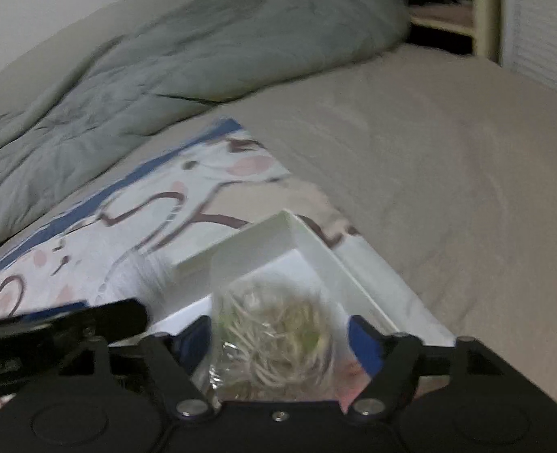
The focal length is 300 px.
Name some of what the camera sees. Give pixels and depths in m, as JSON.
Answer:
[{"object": "grey duvet", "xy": [135, 78], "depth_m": 0.588}]

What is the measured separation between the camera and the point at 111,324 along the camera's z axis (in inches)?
4.53

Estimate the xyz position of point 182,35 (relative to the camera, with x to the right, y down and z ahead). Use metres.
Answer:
(-0.282, -0.564, 0.723)

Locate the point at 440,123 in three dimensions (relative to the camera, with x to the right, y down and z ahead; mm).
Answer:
(262, -171, 419)

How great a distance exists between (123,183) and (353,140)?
386mm

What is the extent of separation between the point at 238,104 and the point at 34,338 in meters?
0.622

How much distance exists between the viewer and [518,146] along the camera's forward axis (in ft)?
1.131

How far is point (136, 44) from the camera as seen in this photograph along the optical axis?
713 mm

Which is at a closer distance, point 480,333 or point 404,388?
point 404,388

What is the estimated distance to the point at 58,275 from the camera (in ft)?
1.126

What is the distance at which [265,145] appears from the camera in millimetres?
458

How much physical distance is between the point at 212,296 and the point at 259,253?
57 mm

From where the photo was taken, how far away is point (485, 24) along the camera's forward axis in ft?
1.630

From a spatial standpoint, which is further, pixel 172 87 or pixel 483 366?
pixel 172 87

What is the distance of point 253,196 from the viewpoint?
33.7cm

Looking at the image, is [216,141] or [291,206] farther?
[216,141]

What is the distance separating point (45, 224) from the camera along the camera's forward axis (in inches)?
18.56

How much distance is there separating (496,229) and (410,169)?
136 mm
